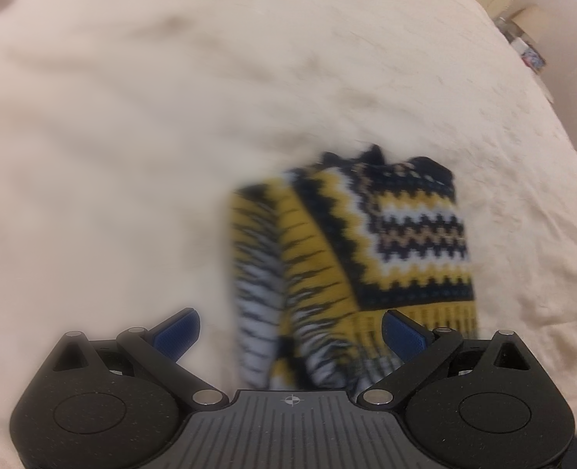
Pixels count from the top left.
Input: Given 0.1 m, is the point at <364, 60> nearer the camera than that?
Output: no
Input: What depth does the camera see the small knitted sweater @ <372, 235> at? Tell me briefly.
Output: The depth is 0.210 m.
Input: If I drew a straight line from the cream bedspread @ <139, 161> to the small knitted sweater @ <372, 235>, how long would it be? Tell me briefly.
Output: Straight line: 0.193 m.
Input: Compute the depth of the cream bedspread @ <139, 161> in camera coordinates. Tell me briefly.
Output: Around 0.207 m.
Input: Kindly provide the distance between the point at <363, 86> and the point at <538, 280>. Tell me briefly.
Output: About 0.351 m.
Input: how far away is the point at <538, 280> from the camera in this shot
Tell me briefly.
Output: It's about 0.291 m away.
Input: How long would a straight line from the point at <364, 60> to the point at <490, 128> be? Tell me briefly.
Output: Close to 0.232 m.
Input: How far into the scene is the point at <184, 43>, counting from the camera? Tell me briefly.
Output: It's about 0.257 m away.
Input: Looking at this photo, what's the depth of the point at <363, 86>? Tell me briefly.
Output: The camera is 0.282 m from the point at <363, 86>.
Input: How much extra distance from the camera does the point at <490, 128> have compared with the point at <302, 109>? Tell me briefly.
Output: 0.088 m.
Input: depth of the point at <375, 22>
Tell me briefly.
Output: Roughly 0.342 m.
